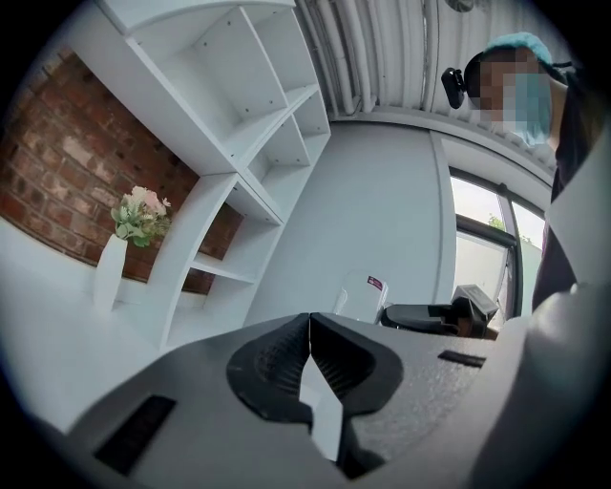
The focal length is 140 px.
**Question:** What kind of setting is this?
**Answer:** It is an indoor room with white walls, white shelving, a section of brick wall and a window.

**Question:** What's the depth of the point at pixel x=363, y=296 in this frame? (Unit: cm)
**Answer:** From the viewpoint of this photo, the point at pixel x=363, y=296 is 19.5 centimeters away.

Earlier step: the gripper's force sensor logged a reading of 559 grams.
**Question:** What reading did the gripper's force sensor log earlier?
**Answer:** The force sensor logged a reading of 559 grams.

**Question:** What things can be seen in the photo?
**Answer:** Gripper jaws, white shelves, vase with flowers, brick wall, window, ceiling pipes, masked person, clear object with a dark pink label

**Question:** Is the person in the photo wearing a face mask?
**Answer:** Yes, the person is wearing a light blue face mask.

